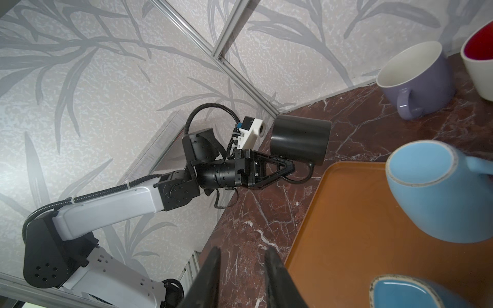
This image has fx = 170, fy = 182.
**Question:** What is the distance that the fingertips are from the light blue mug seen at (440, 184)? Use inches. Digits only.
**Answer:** 8.2

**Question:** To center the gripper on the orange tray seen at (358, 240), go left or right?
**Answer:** right

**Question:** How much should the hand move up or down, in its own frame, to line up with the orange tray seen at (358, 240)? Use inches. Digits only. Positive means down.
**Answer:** 6.3

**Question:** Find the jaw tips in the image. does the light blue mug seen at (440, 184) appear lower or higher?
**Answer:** higher

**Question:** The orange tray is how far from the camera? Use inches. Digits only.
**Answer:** 11.3

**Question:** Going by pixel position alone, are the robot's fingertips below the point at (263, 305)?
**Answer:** no

